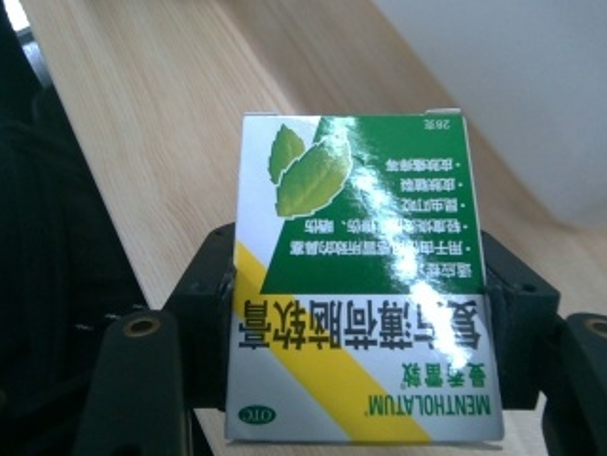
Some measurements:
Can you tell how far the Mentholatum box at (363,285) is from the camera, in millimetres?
73 mm
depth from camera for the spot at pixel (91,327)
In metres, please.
0.234 m
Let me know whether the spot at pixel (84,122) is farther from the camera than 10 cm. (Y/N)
Y
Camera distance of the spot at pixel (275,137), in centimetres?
8.4 cm
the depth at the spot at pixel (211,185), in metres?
0.174 m
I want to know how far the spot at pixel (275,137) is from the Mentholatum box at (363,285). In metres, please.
0.035 m
